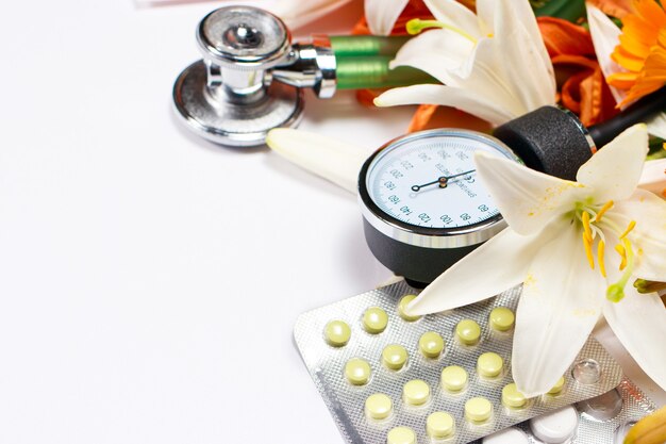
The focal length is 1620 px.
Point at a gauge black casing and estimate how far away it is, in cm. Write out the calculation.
Position in the image: (418, 237)
Edges: (378, 259), (518, 161)
Span in the image = sqrt((518 - 378)**2 + (259 - 161)**2) = 171 px
True span ~ 6.1 cm
Depth = focal length * true span / span in the image = 1620 * 6.1 / 171 = 57.8 cm
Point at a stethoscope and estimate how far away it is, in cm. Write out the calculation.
Position in the image: (271, 75)
Edges: (173, 89), (429, 77)
Span in the image = sqrt((429 - 173)**2 + (89 - 77)**2) = 256 px
True span ~ 10.8 cm
Depth = focal length * true span / span in the image = 1620 * 10.8 / 256 = 68.3 cm
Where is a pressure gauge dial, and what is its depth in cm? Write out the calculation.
Position in the image: (429, 201)
Edges: (390, 267), (469, 131)
Span in the image = sqrt((469 - 390)**2 + (267 - 131)**2) = 157 px
True span ~ 5.7 cm
Depth = focal length * true span / span in the image = 1620 * 5.7 / 157 = 58.8 cm
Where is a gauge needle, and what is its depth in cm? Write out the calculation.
Position in the image: (440, 181)
Edges: (412, 190), (475, 170)
Span in the image = sqrt((475 - 412)**2 + (190 - 170)**2) = 66 px
True span ~ 2.4 cm
Depth = focal length * true span / span in the image = 1620 * 2.4 / 66 = 58.9 cm
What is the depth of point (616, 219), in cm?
55.9
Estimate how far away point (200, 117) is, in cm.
68.2
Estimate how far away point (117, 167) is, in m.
0.67
